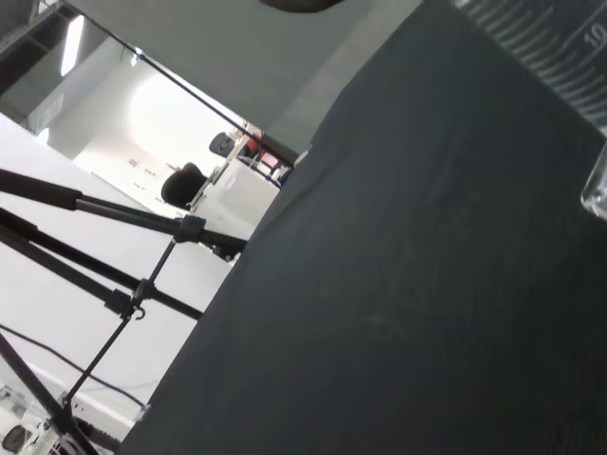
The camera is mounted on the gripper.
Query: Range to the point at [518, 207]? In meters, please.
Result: 0.212
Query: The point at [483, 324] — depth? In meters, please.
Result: 0.185
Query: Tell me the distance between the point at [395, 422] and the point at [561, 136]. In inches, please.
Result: 4.8
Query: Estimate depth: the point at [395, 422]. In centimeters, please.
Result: 19.3
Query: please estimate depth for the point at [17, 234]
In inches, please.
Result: 34.9
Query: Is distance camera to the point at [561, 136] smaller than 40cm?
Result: Yes.
